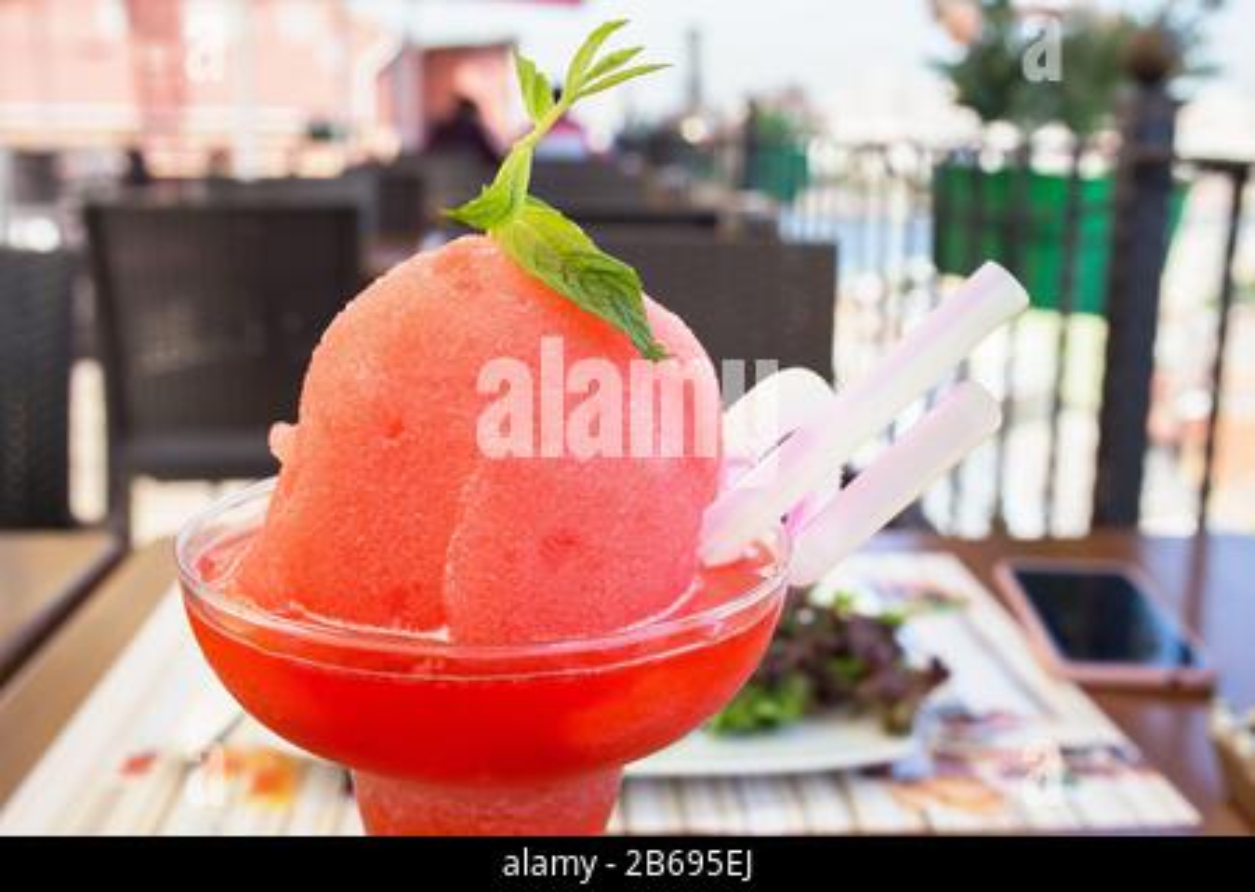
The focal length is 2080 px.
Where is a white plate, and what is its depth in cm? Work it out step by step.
Position in the image: (779, 751)
Edge pixels: (628, 767), (913, 740)
Size in pixels = √((913 - 628)² + (767 - 740)²) = 286 px
Physical size ≈ 9.0 cm
Distance from the camera = focal length · physical size / size in pixels = 2080 · 9.0 / 286 = 65.5 cm
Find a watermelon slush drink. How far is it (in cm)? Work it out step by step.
Position in the image: (492, 525)
Edge pixels: (425, 832), (598, 29)
Size in pixels = √((598 - 425)² + (832 - 29)²) = 821 px
Physical size ≈ 16.7 cm
Distance from the camera = focal length · physical size / size in pixels = 2080 · 16.7 / 821 = 42.3 cm
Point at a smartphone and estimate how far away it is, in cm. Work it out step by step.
Position in the image: (1103, 625)
Edge pixels: (997, 570), (1211, 681)
Size in pixels = √((1211 - 997)² + (681 - 570)²) = 241 px
Physical size ≈ 9.5 cm
Distance from the camera = focal length · physical size / size in pixels = 2080 · 9.5 / 241 = 82.0 cm
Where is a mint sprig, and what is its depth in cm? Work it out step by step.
Position in the image: (545, 221)
Edge pixels: (534, 62), (575, 305)
Size in pixels = √((575 - 534)² + (305 - 62)²) = 246 px
Physical size ≈ 5.0 cm
Distance from the camera = focal length · physical size / size in pixels = 2080 · 5.0 / 246 = 42.3 cm
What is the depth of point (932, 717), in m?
0.714
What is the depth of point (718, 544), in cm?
44.8
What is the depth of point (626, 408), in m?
0.418
